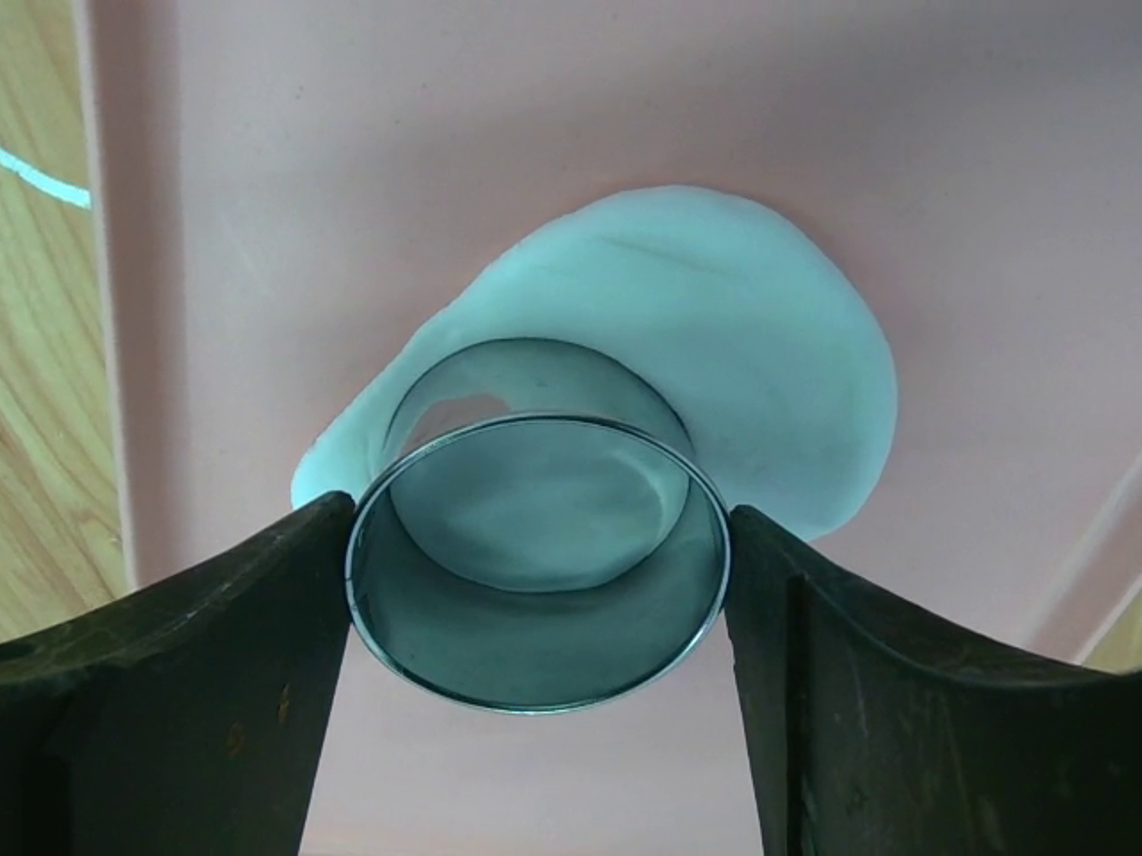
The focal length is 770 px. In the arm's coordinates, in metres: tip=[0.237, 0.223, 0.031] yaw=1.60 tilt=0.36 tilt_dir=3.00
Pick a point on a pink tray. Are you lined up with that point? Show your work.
Pink tray: pixel (1046, 164)
Going straight down, the gripper lands at: (536, 481)
Offset right in the image ≈ 0.094 m
Offset up in the image ≈ 0.061 m
Image right, in the arm's axes = (cos(yaw), sin(yaw)) = (cos(1.60), sin(1.60)) = (-0.029, 1.000)
Image up, in the arm's axes = (-sin(yaw), cos(yaw)) = (-1.000, -0.029)
Move = offset right × image right + offset up × image up = 0.094 × (-0.029, 1.000) + 0.061 × (-1.000, -0.029) = (-0.064, 0.092) m
Target = tip + move = (0.237, 0.223) + (-0.064, 0.092) = (0.173, 0.315) m
Distance to move = √((-0.064)² + 0.092²) = 0.112 m
Lined up (within 0.02 m)? 0.112 ≥ 0.02, so no
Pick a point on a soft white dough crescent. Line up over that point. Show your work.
Soft white dough crescent: pixel (673, 277)
Going straight down, the gripper lands at: (536, 481)
Offset right in the image ≈ 0.027 m
Offset up in the image ≈ 0.042 m
Image right, in the arm's axes = (cos(yaw), sin(yaw)) = (cos(1.60), sin(1.60)) = (-0.029, 1.000)
Image up, in the arm's axes = (-sin(yaw), cos(yaw)) = (-1.000, -0.029)
Move = offset right × image right + offset up × image up = 0.027 × (-0.029, 1.000) + 0.042 × (-1.000, -0.029) = (-0.043, 0.026) m
Target = tip + move = (0.237, 0.223) + (-0.043, 0.026) = (0.194, 0.249) m
Distance to move = √((-0.043)² + 0.026²) = 0.050 m
Lined up already (within 0.02 m)? 0.050 ≥ 0.02, so no
